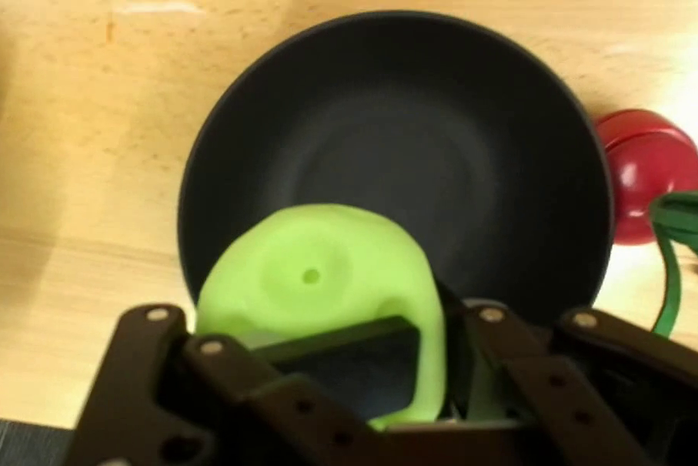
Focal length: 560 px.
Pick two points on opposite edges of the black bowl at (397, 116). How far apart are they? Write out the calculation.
Actual size ≈ 16.3 cm
Opposite edges: (193, 147), (608, 176)
Size in the image = √((608 - 193)² + (176 - 147)²) = 416 px
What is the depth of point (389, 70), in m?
0.246
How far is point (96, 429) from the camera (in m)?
0.089
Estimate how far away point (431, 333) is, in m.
0.134
